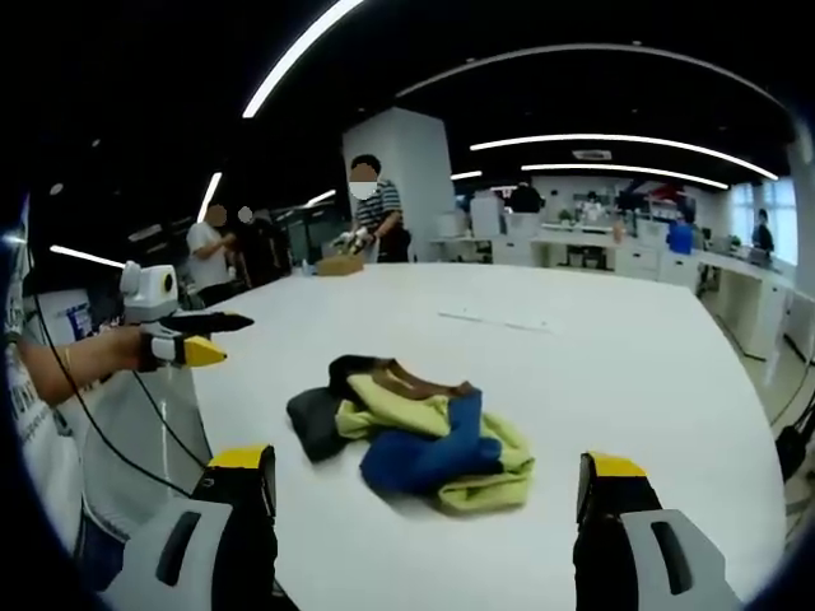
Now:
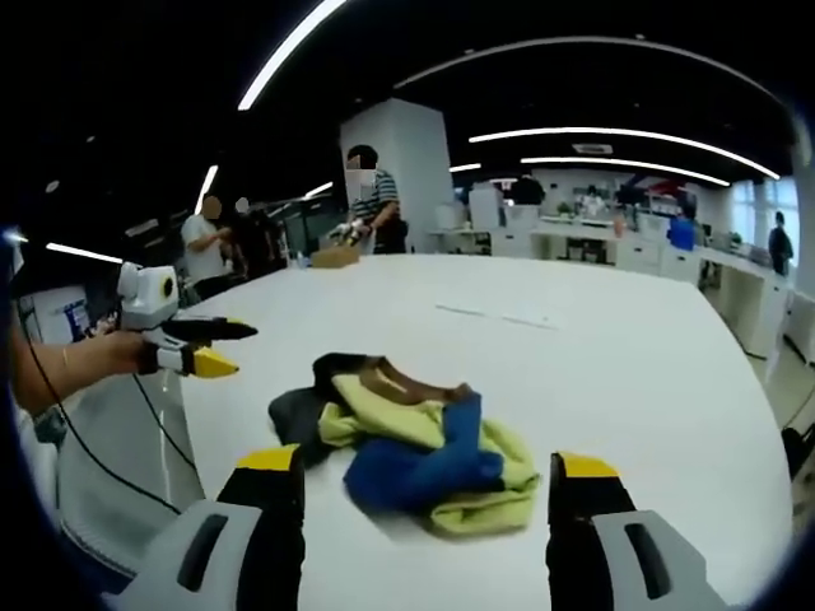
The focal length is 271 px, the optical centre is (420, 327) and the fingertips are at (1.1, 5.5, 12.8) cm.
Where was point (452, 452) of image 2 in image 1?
[456, 439]
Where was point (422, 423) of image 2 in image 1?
[429, 415]
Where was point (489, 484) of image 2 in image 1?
[489, 466]
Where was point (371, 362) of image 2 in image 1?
[381, 363]
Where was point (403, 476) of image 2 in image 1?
[413, 462]
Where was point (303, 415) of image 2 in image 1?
[320, 412]
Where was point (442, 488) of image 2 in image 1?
[448, 471]
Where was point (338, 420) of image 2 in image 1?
[354, 415]
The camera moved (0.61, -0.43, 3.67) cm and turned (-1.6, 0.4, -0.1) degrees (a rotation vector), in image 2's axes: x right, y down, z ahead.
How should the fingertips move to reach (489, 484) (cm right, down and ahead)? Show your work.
Same point in image 1: (489, 466)
Lens distortion: too large to triangulate
Estimated depth ≈ 18.6 cm
Right of the camera ≈ 5.5 cm
Down from the camera ≈ 12.6 cm
From the fingertips = (right, down, depth) - fingertips = (5.5, 12.6, 18.6) - (1.1, 5.5, 12.8) = (4.4, 7.1, 5.8) cm
Would the fingertips close on that exact spot? no
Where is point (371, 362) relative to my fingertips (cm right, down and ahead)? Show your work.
Same point in image 1: (381, 363)
Lens distortion: small
With the camera's turn undone = (381, 363) rotated by (1.6, -0.4, 0.1) degrees = (379, 355)
Parallax in x = 379 - 371 = 8 px, too small to triangulate
Estimated depth ≈ 33.7 cm
Right of the camera = (x - centre x) × depth / focal length = (371 - 420) × 33.7 / 271 = -6.1 cm
Down from the camera = (y - centre y) × depth / focal length = (362 - 327) × 33.7 / 271 = 4.4 cm
From the fingertips = (right, down, depth) - fingertips = (-6.1, 4.4, 33.7) - (1.1, 5.5, 12.8) = (-7.2, -1.1, 20.9) cm
Would the fingertips close on that exact spot? no
